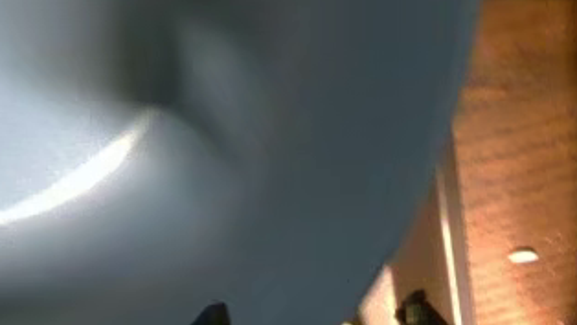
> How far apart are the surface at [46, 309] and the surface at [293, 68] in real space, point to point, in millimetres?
72 millimetres or so.
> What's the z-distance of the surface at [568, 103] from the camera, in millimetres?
Estimated at 140 millimetres.
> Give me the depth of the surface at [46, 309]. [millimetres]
Depth: 127 millimetres.
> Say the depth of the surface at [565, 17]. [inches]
It's roughly 5.3 inches from the lens.
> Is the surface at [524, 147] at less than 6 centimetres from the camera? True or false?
false
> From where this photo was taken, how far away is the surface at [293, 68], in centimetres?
Approximately 11.2 centimetres.
